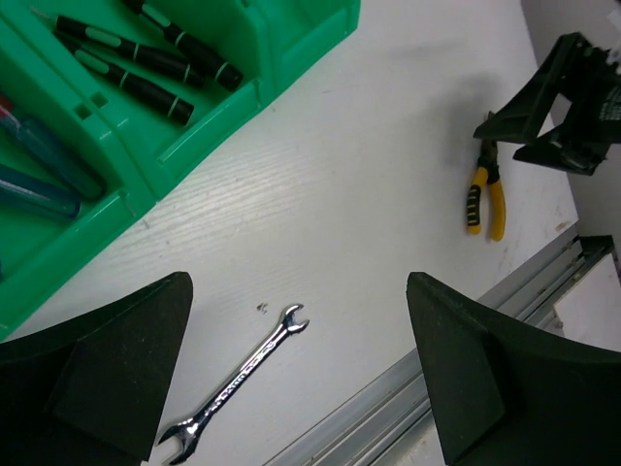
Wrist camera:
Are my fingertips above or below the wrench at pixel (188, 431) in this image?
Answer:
The fingertips appear above the wrench at pixel (188, 431) in the image.
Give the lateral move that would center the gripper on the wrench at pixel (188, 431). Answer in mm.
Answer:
The off-center distance of the wrench at pixel (188, 431) from the gripper centerline is 84mm to the left.
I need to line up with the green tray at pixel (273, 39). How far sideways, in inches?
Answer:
The left/right gap between the gripper fingers and the green tray at pixel (273, 39) measures 0.8in to the left.
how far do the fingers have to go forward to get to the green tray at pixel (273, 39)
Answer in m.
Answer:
Counting only the direction the gripper points, the green tray at pixel (273, 39) is ahead of the jaw tips by 0.182m.
